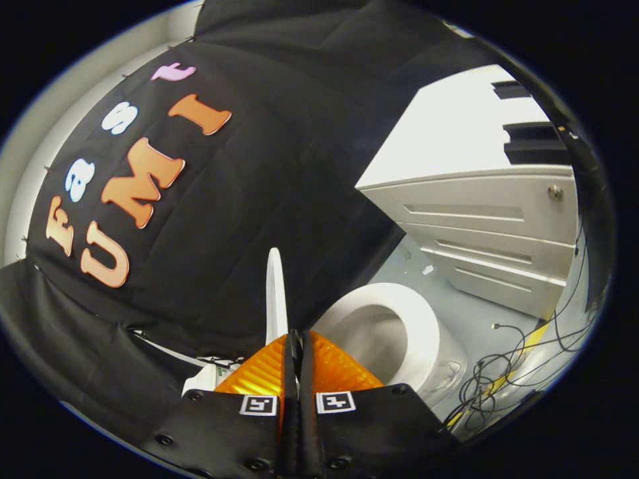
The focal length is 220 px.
[request] What's the depth of the point at (225, 108) in this frame in mm? A rough figure will do. Write numbers in words.
[reply] Seven hundred eighty-five millimetres.
[request] From the point at (232, 322), how far is the point at (225, 108) in mm? A rough figure will do. Write numbers in words.
[reply] One thousand two hundred ninety-eight millimetres.
[request] how far is the point at (359, 210) from the point at (291, 169) in real life
[mm] A rough figure will do. Write numbers in words.
[reply] Four hundred twenty-seven millimetres.
[request] Estimate the real-world distance between the point at (292, 247) and the point at (327, 206). [mm] A rough figure will do. Write numbers in words.
[reply] Two hundred ninety-three millimetres.
